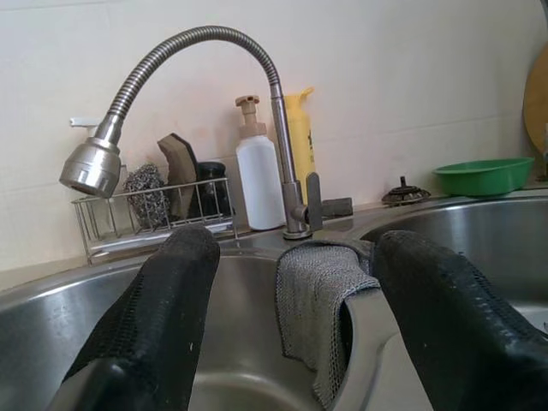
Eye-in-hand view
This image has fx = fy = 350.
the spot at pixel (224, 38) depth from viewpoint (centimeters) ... 38
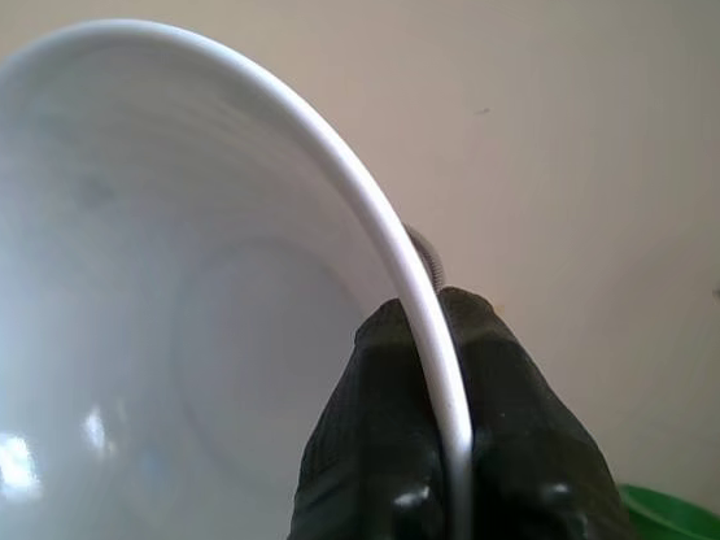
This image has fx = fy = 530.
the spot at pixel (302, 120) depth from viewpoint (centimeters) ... 7
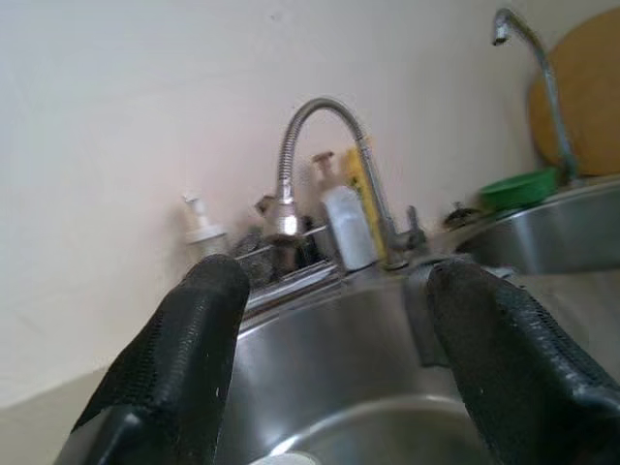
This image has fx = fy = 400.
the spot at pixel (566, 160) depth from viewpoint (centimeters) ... 76
